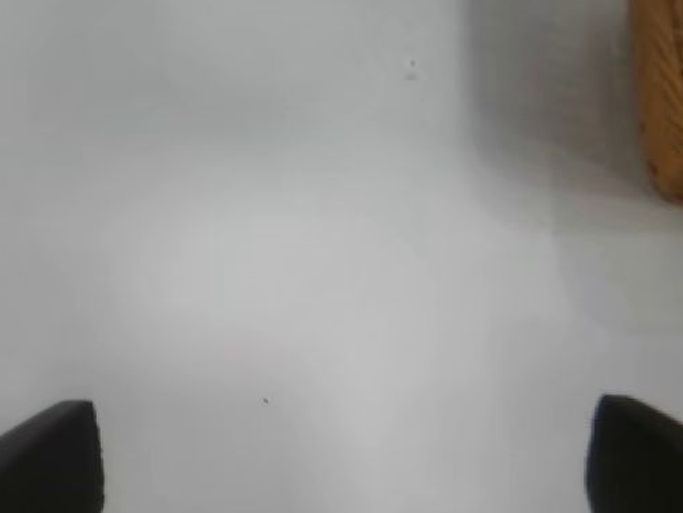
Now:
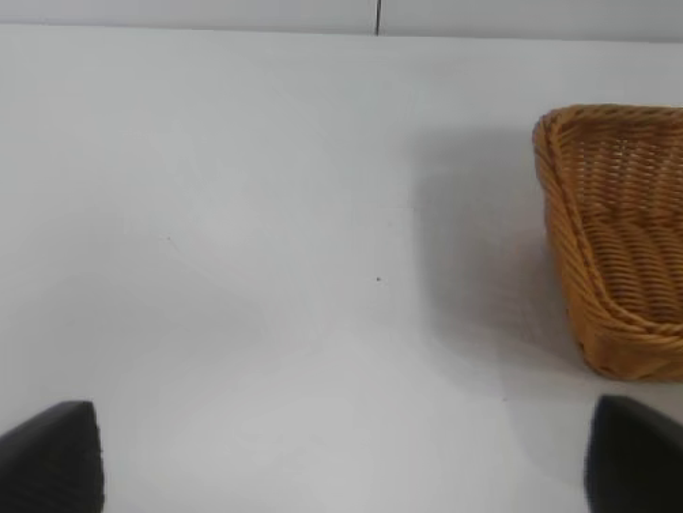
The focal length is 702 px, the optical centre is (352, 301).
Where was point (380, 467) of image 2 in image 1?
[404, 306]
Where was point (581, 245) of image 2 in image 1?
[681, 44]
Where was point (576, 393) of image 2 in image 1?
[637, 225]
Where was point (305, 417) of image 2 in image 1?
[321, 245]
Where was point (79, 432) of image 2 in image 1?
on the gripper
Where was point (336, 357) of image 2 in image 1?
[359, 172]
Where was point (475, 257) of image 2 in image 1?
[535, 44]
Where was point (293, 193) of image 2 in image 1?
out of view
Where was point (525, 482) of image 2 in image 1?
[567, 328]
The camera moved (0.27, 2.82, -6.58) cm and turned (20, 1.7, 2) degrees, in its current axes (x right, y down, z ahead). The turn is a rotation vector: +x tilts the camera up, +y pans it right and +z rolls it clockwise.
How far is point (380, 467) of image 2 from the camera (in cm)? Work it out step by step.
In image 1: (404, 306)
Lens distortion: small
Corrected for the turn = (404, 306) rotated by (-20, -1.7, -2) degrees = (390, 560)
Parallax in y = 560 - 467 = 93 px
Pixels from centre = 560 - 301 = 259 px
Depth = (focal length * move down - pixels from centre * move ahead) / parallax = (702 * 2.82 - 259 * (-6.58)) / 93 = (1979.64 - (-1704.22)) / 93 = 3683.86 / 93 = 39.6 cm
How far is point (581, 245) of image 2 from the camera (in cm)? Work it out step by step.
In image 1: (681, 44)
Lens distortion: small
Corrected for the turn = (681, 44) rotated by (-20, -1.7, -2) degrees = (632, 291)
Parallax in x = 632 - 581 = 51 px
Pixels from centre = 632 - 352 = 280 px
Depth = (focal length * move right - pixels from centre * move ahead) / parallax = (702 * 0.27 - 280 * (-6.58)) / 51 = (189.54 - (-1842.4)) / 51 = 2031.94 / 51 = 39.8 cm
